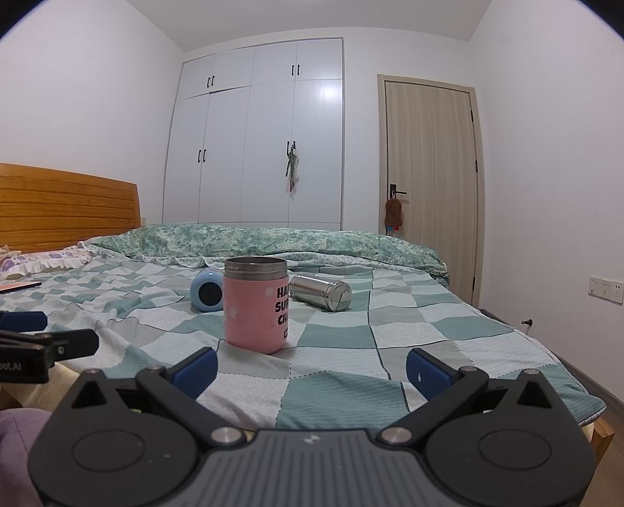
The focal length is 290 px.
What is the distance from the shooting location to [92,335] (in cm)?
15.1

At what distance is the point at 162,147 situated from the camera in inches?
90.42

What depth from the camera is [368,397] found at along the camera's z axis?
22.0 cm

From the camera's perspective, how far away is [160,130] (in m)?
2.22

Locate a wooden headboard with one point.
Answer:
(66, 206)

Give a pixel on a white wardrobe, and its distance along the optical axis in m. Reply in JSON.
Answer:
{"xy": [257, 148], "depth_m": 2.239}

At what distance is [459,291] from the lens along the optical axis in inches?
84.77

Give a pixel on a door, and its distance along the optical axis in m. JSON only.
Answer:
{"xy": [429, 187], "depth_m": 2.081}

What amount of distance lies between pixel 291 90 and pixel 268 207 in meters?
1.09

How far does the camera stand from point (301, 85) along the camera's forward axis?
210.8 cm

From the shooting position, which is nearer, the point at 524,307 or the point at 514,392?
the point at 514,392

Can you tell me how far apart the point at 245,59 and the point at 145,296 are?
8.975 ft

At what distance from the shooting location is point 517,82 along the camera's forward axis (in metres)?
1.24

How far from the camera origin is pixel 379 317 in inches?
18.78

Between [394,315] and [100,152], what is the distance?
227.0 cm

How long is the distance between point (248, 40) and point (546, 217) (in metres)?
2.98

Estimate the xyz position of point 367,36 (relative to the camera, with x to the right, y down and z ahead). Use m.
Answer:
(0.512, -2.291, 1.942)

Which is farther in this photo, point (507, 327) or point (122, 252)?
point (122, 252)

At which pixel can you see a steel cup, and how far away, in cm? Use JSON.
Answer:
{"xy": [321, 291], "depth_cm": 56.9}

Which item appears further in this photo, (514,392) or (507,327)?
(507,327)

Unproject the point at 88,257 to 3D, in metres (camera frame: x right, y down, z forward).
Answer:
(-1.089, -0.121, 1.108)
